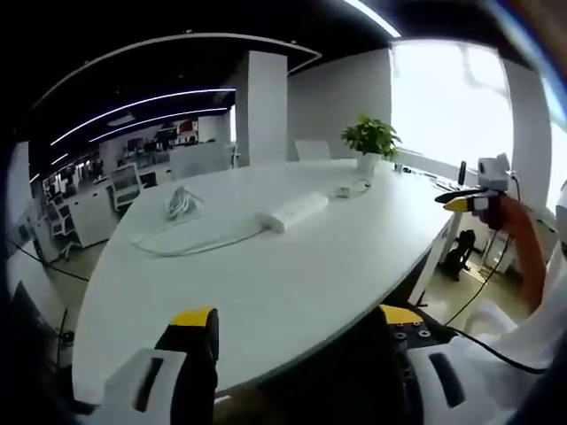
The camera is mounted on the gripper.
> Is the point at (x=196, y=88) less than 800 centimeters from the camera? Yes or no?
yes
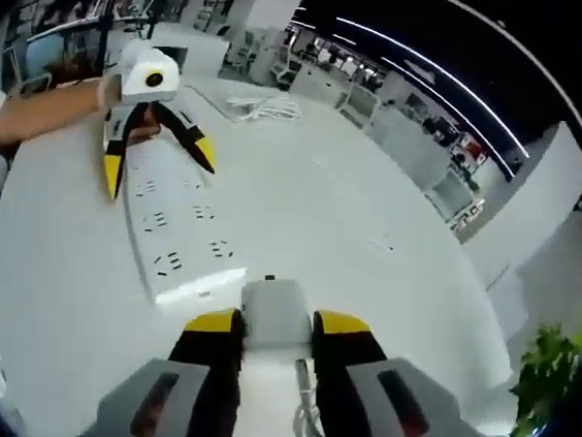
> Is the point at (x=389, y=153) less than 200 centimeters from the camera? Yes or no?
yes
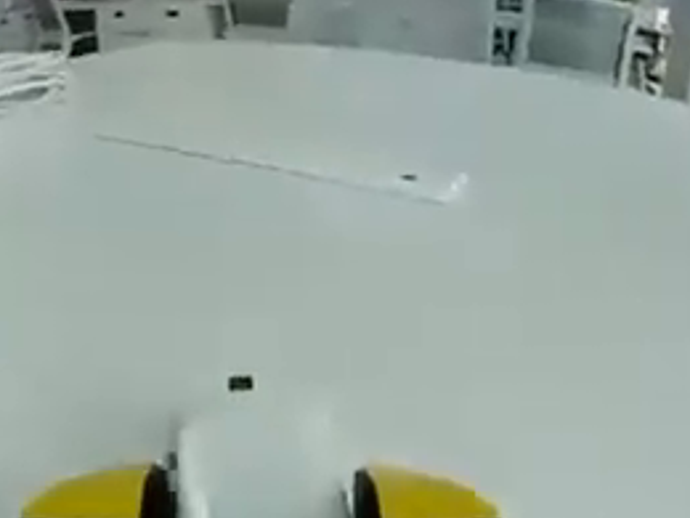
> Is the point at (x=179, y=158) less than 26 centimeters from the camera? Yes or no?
no
